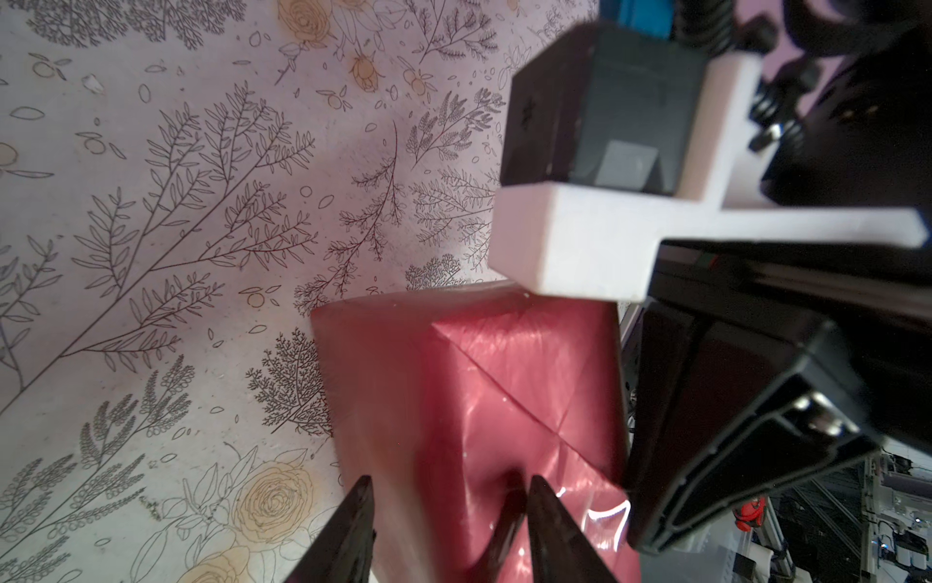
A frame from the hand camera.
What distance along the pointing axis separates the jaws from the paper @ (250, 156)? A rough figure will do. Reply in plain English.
Only counting the approach direction, the paper @ (250, 156) is forward of the fingertip plane by 12 cm.
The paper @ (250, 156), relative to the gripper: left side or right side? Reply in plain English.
The paper @ (250, 156) lies to the gripper's left.
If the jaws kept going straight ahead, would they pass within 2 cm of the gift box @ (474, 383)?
No
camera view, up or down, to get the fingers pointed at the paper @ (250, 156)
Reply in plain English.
For the jaws to point directly at the paper @ (250, 156), the camera frame direction is up.
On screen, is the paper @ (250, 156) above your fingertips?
Yes.
